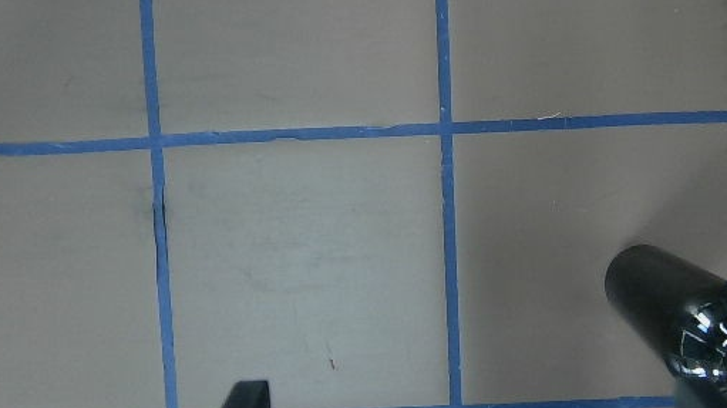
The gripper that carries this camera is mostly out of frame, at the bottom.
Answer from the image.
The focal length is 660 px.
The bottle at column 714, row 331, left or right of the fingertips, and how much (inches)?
About 6.2 inches right.
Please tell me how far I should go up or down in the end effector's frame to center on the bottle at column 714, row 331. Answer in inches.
It's 2.6 inches down.
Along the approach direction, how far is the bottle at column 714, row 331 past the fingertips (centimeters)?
About 21.1 centimeters along the axis.
